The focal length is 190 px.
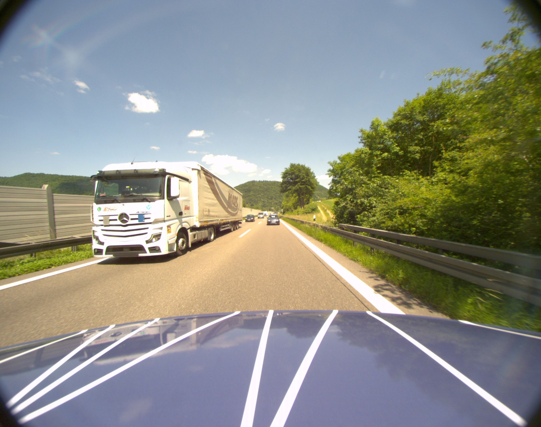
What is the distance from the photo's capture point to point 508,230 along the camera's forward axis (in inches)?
140

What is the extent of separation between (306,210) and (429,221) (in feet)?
123

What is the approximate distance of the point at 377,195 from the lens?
29.3 feet

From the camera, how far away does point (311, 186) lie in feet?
182

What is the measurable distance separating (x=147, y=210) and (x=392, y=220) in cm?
812

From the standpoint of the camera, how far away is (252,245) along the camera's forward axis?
33.3ft

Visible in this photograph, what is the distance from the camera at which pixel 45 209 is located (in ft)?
26.3

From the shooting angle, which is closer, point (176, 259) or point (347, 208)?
point (176, 259)

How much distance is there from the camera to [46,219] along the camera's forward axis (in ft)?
26.4

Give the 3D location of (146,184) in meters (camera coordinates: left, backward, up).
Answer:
(5.18, -7.84, 1.27)

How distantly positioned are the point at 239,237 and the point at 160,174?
7.63m

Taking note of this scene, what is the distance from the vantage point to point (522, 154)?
2591 mm

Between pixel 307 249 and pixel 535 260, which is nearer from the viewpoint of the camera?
pixel 535 260

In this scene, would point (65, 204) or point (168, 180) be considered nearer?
point (168, 180)

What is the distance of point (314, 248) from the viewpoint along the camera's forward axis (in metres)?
8.82

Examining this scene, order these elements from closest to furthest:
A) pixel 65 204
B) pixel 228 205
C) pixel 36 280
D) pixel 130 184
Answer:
pixel 36 280 < pixel 130 184 < pixel 65 204 < pixel 228 205

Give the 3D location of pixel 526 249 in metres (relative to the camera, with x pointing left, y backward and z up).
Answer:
(-4.37, -3.26, -0.58)

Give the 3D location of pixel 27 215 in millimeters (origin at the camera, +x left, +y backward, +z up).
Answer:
(9556, -7430, -2)

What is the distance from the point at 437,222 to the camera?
4.72m

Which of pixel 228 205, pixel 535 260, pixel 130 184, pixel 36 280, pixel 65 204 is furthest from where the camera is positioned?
pixel 228 205

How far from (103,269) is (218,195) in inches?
284

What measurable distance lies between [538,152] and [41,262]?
1220 cm

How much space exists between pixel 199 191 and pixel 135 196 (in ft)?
8.35
